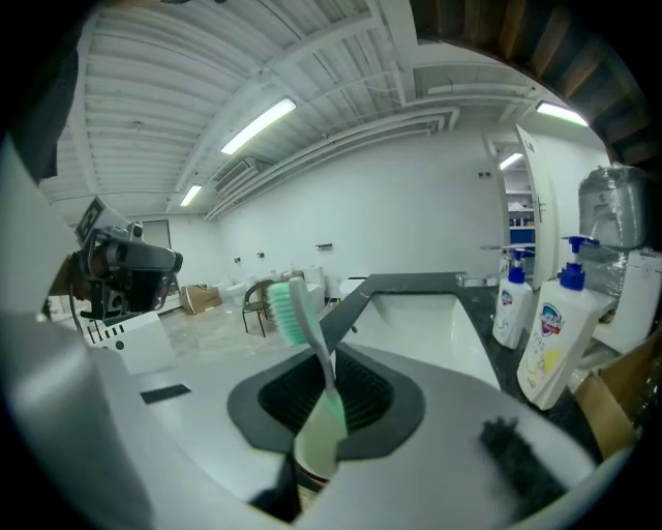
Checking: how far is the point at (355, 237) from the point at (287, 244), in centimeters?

145.0 centimeters

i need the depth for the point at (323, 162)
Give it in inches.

97.3 inches

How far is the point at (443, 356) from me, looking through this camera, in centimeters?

36.4 centimeters

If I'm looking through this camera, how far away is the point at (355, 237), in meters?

2.499 meters

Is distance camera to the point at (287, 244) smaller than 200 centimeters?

no

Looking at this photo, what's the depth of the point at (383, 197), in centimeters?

218.7 centimeters

